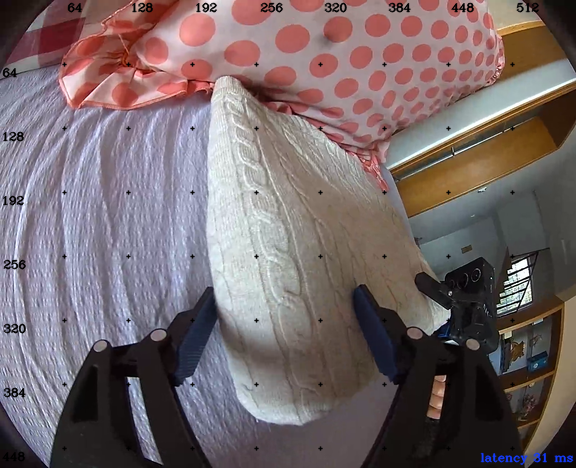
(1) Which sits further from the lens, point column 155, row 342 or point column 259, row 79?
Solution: point column 259, row 79
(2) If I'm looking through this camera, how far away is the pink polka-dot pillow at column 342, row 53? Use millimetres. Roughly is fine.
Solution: 144
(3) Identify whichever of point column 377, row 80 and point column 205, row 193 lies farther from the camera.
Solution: point column 377, row 80
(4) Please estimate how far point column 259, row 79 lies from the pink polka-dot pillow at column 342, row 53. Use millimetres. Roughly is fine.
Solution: 80
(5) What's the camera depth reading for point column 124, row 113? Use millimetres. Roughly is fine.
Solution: 97
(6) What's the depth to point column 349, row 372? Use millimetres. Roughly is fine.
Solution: 90
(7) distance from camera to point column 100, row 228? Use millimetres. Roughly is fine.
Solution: 78
